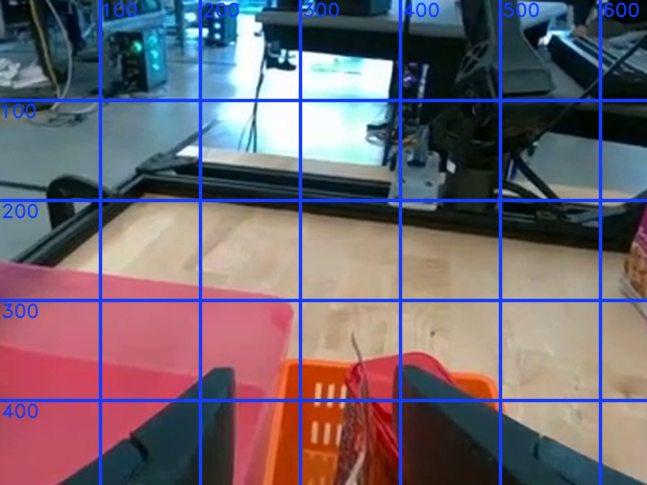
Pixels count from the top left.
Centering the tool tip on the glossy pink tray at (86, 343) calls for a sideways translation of 13.3 cm left.
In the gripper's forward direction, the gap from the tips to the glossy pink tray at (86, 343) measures 25.7 cm.
